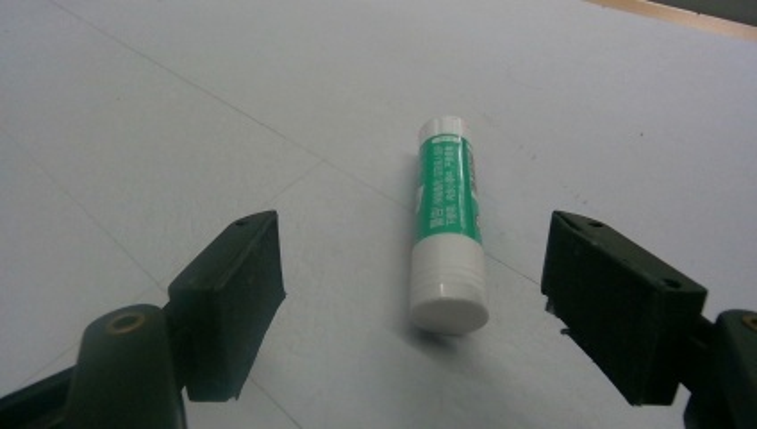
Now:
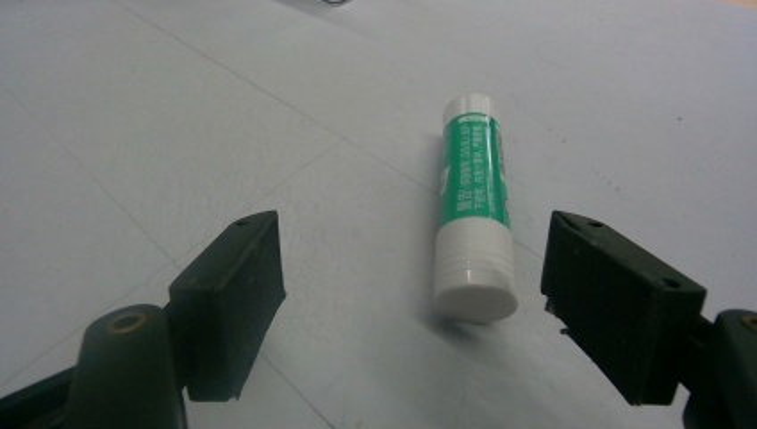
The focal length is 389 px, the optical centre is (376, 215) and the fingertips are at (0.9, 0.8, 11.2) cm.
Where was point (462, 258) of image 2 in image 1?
[435, 273]
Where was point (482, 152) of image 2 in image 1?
[454, 171]
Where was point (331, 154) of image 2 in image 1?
[311, 175]
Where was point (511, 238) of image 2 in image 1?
[482, 253]
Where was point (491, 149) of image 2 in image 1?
[463, 168]
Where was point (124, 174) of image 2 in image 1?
[108, 199]
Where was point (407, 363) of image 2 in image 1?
[386, 376]
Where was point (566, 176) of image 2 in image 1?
[536, 191]
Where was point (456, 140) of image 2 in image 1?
[430, 159]
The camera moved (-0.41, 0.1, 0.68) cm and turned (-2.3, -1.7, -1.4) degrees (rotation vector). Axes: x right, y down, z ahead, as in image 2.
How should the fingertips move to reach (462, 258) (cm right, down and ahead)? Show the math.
Match in image 1: (435, 273)
Lens distortion: small
Corrected for the turn = (435, 273) rotated by (2.3, 1.7, 1.4) degrees = (445, 259)
Parallax in x = 445 − 462 = -17 px
Pixels from centre = 445 − 376 = 69 px
Depth = (focal length × move right − pixels from centre × move ahead) ÷ parallax = (389 × (-0.41) − 69 × 0.68) ÷ (-17) = (-159.49 − 46.92) ÷ (-17) = -206.41 ÷ (-17) = 12.1 cm
Right of the camera = (x − centre x) × depth ÷ focal length = (462 − 376) × 12.1 ÷ 389 = 2.7 cm
Down from the camera = (y − centre y) × depth ÷ focal length = (258 − 215) × 12.1 ÷ 389 = 1.3 cm
Offset = (right, down, depth) − fingertips = (2.7, 1.3, 12.1) − (0.9, 0.8, 11.2) = (1.8, 0.5, 0.9) cm
Between the fingers? maybe
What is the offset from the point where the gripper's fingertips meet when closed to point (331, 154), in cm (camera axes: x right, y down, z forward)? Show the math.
Match in image 1: (311, 175)
Lens distortion: small
Corrected for the turn = (311, 175) rotated by (2.3, 1.7, 1.4) degrees = (324, 158)
Parallax in x = 324 − 331 = -7 px, too small to triangulate
Estimated depth ≈ 18.2 cm
Right of the camera = (x − centre x) × depth ÷ focal length = (331 − 376) × 18.2 ÷ 389 = -2.1 cm
Down from the camera = (y − centre y) × depth ÷ focal length = (154 − 215) × 18.2 ÷ 389 = -2.9 cm
Offset = (right, down, depth) − fingertips = (-2.1, -2.9, 18.2) − (0.9, 0.8, 11.2) = (-3.0, -3.7, 7.0) cm
Between the fingers? no
